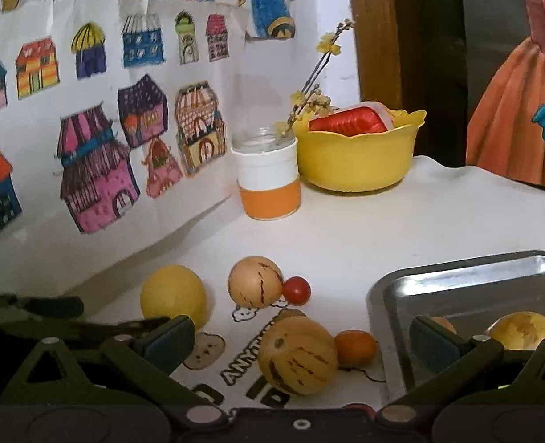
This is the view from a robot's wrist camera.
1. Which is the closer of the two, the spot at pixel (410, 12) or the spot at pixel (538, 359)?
the spot at pixel (538, 359)
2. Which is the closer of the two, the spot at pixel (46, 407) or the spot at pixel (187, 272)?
the spot at pixel (46, 407)
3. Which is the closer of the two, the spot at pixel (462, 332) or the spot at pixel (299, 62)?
the spot at pixel (462, 332)
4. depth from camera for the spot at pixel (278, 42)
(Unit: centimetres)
46.1 cm
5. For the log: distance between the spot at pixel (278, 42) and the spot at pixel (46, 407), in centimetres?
52.1 cm
